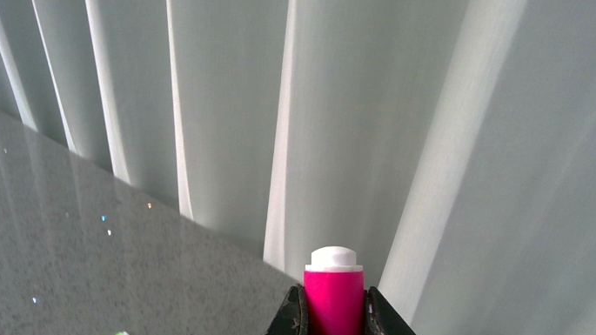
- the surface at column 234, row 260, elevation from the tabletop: 0.00 m
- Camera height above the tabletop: 0.32 m
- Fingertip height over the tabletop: 0.25 m
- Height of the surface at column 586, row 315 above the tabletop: 0.09 m
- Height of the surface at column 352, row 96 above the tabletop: 0.24 m
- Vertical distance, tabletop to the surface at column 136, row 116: 0.14 m
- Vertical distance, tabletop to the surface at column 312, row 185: 0.13 m
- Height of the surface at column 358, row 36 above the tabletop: 0.30 m
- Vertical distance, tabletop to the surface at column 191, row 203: 0.03 m
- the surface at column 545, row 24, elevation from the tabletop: 0.32 m
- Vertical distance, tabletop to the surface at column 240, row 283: 0.00 m
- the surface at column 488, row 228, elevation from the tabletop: 0.15 m
